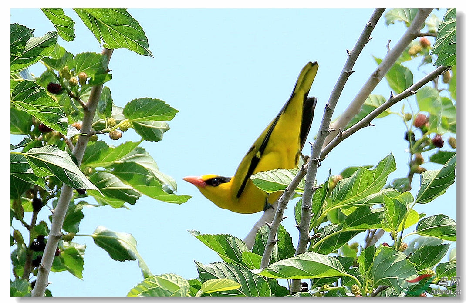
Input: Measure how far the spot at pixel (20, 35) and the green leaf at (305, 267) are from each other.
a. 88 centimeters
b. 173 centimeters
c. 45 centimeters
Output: c
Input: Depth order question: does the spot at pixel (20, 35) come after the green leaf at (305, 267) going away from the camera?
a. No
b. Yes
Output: b
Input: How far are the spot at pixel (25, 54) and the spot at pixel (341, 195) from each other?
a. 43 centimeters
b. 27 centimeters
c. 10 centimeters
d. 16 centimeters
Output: a
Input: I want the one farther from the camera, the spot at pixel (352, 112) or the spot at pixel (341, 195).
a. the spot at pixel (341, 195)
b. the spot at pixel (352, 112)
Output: b
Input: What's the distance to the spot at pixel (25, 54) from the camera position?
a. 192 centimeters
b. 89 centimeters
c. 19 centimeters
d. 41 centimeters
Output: b
